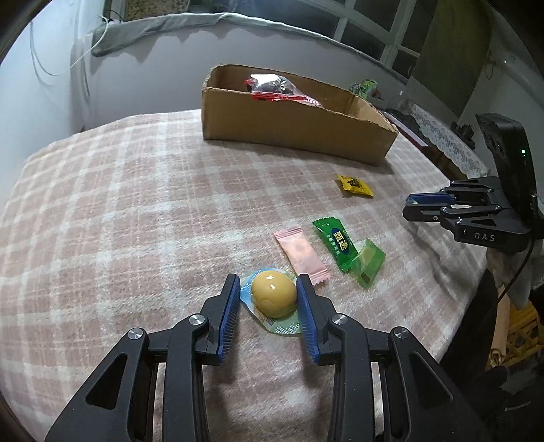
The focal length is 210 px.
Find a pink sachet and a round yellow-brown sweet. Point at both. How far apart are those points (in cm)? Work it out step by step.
Pink sachet: pixel (305, 261), depth ≈ 13.9 cm
Round yellow-brown sweet: pixel (272, 290), depth ≈ 10.9 cm
Gap in the image plane ≈ 2.5 cm
Depth gap = 13.9 − 10.9 = 3.0 cm
Distance = √(gap in the image plane² + depth gap²) = √(2.5² + 3.0²) = 3.9 cm
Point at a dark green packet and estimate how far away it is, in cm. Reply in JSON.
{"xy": [331, 231], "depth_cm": 16.1}
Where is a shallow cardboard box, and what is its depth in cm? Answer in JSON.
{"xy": [346, 128], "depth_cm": 21.4}
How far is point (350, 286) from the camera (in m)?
0.140
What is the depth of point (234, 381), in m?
0.089
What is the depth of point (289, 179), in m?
0.204
